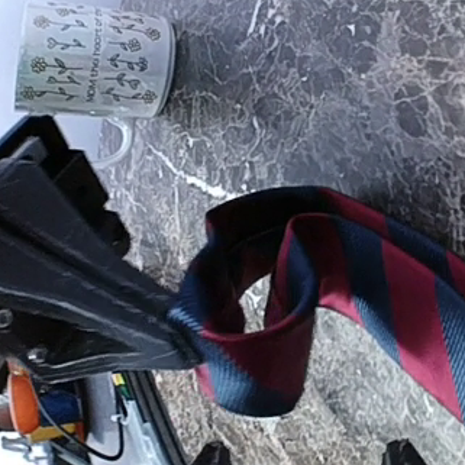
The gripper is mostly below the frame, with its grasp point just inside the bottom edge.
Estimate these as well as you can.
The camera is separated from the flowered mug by 31.8 cm.
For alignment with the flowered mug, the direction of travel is left.
